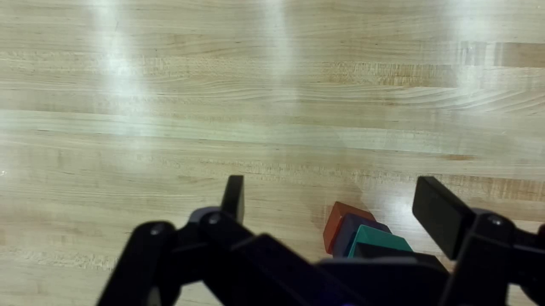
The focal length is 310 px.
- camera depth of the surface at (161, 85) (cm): 40.3
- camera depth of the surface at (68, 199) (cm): 45.5
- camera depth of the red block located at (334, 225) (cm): 37.7
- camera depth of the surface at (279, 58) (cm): 38.1
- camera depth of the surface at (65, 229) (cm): 46.6
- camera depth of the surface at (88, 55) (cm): 40.4
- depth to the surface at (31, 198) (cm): 46.1
